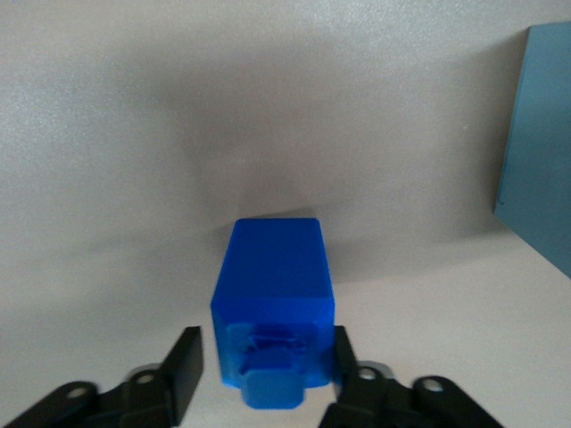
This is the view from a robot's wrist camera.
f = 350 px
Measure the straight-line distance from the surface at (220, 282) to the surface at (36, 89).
About 12.6 cm
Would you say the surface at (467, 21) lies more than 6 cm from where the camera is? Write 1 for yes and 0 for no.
1
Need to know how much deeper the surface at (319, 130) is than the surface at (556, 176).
About 3.1 cm
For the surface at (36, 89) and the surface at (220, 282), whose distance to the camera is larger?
The surface at (36, 89)
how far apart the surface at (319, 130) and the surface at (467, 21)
About 7.7 cm
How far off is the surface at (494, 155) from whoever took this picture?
About 16.9 cm
